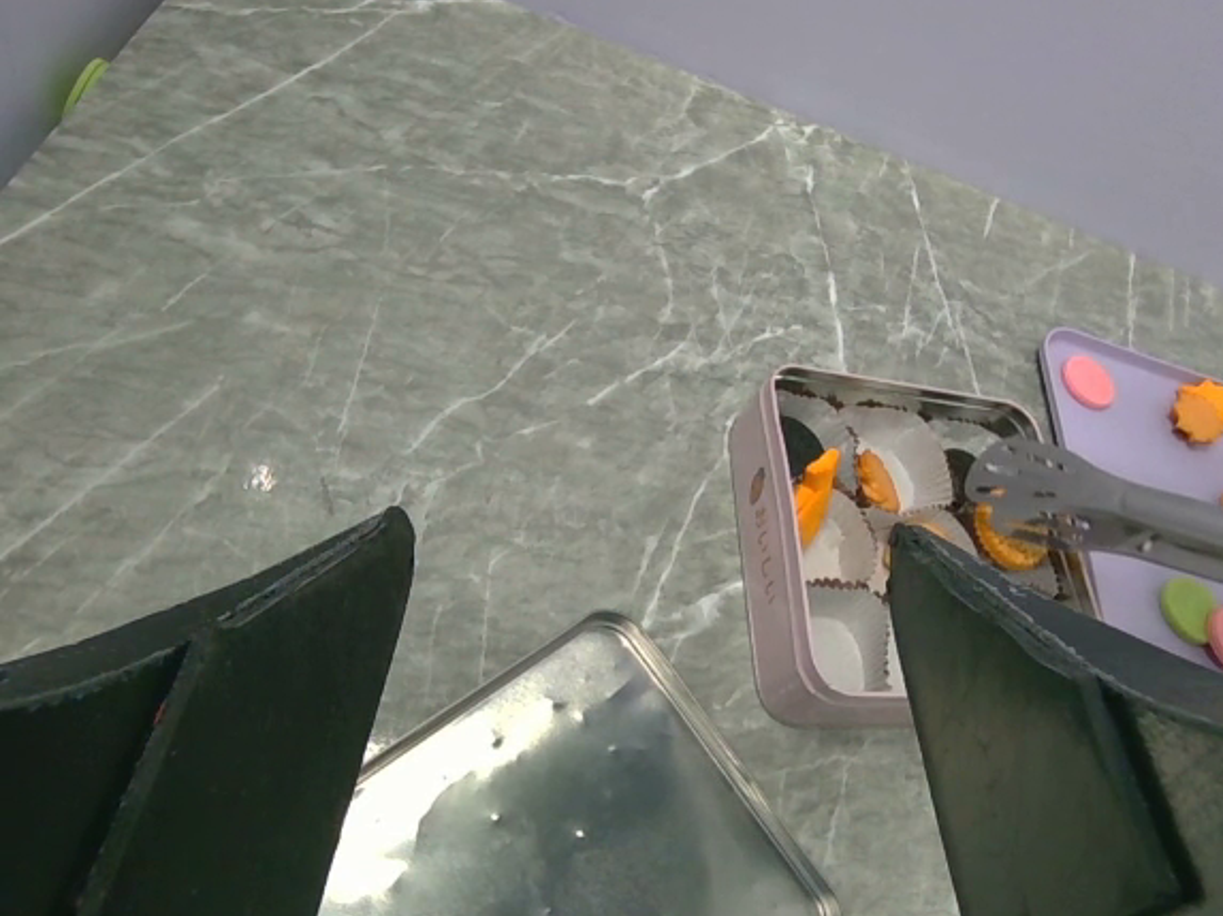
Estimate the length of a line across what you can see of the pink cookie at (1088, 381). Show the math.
True size ~ 4.5 cm
Edge pixels: (1067, 360), (1111, 404)
Size in the image = sqrt((1111 - 1067)**2 + (404 - 360)**2) = 62 px
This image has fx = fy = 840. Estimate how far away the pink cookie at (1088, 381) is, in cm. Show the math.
Distance = focal length * true size / size in the image = 840 * 4.5 / 62 = 61.0 cm
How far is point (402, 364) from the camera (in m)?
0.44
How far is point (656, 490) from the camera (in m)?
0.46
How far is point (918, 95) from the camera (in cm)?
66.6
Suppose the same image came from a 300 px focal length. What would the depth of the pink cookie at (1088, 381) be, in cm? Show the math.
Distance = focal length * true size / size in the image = 300 * 4.5 / 62 = 21.8 cm
